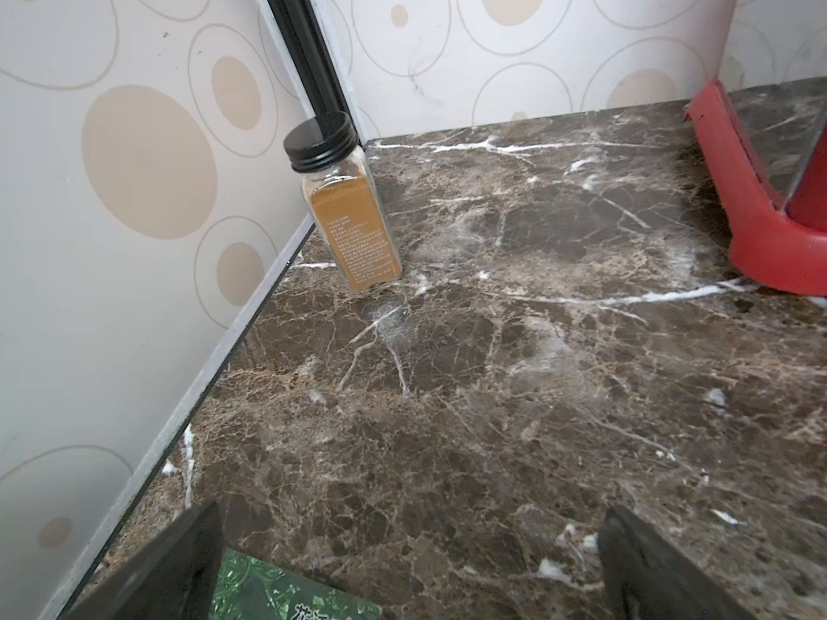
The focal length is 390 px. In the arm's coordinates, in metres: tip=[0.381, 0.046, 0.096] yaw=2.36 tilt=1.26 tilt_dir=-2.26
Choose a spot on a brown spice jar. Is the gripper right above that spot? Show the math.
Brown spice jar: at (351, 215)
Going straight down, the gripper lands at: (465, 601)
Offset right in the picture ≈ -0.042 m
Offset up in the picture ≈ 0.180 m
Picture right, in the arm's axes = (cos(yaw), sin(yaw)) = (cos(2.36), sin(2.36)) = (-0.710, 0.704)
Picture up, in the arm's axes = (-sin(yaw), cos(yaw)) = (-0.704, -0.710)
Move = offset right · picture right + offset up · picture up = -0.042 · (-0.710, 0.704) + 0.180 · (-0.704, -0.710) = (-0.097, -0.157) m
Goal = tip + move = (0.381, 0.046) + (-0.097, -0.157) = (0.284, -0.111) m
Length of the move = √((-0.097)² + (-0.157)²) = 0.185 m
Lined up (within 0.02 m)? 0.185 ≥ 0.02, so no
